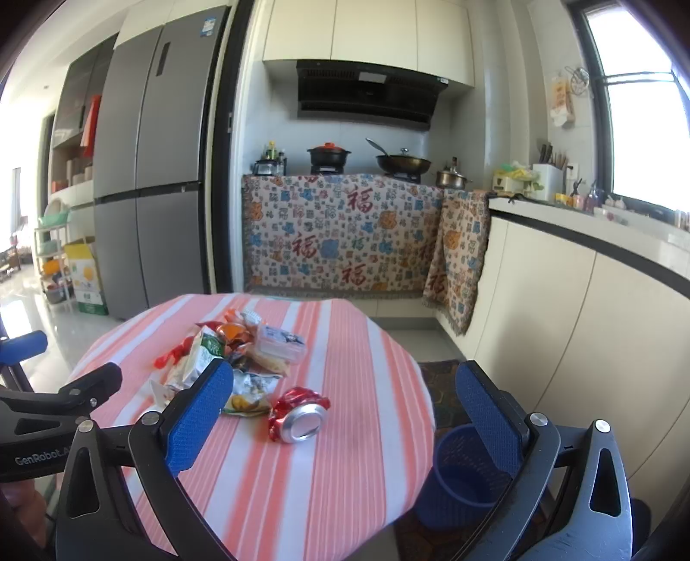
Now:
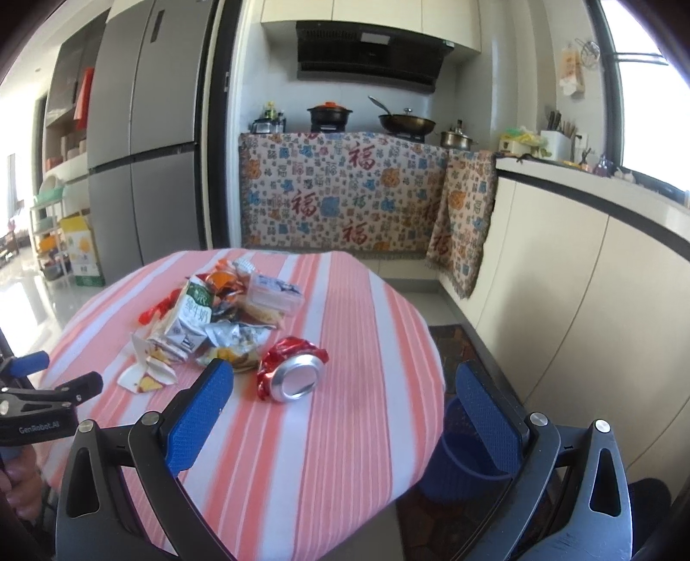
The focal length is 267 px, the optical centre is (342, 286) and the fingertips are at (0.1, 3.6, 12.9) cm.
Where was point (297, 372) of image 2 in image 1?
[303, 419]
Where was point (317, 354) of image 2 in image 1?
[321, 402]
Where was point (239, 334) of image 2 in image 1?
[250, 383]
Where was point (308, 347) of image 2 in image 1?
[312, 396]
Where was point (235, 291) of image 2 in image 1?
[245, 343]
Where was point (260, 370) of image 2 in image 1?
[271, 416]
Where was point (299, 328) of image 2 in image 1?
[303, 377]
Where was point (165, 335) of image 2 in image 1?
[183, 383]
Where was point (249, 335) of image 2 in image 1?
[260, 384]
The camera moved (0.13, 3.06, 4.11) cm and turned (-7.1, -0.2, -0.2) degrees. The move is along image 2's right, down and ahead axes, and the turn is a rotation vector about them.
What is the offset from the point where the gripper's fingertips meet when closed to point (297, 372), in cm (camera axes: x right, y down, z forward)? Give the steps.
Match in image 1: (303, 419)
Lens distortion: too large to triangulate
Depth ≈ 24.6 cm
Right of the camera ≈ -4.4 cm
Down from the camera ≈ 8.3 cm
From the fingertips = (right, down, depth) − fingertips = (-4.4, 8.3, 24.6) − (0.1, 3.6, 12.9) = (-4.5, 4.7, 11.7) cm
Between the fingers? no
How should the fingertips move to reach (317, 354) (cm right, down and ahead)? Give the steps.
Match in image 1: (321, 402)
Lens distortion: too large to triangulate
Depth ≈ 28.1 cm
Right of the camera ≈ -2.7 cm
Down from the camera ≈ 7.3 cm
From the fingertips = (right, down, depth) − fingertips = (-2.7, 7.3, 28.1) − (0.1, 3.6, 12.9) = (-2.8, 3.7, 15.2) cm
Between the fingers? no
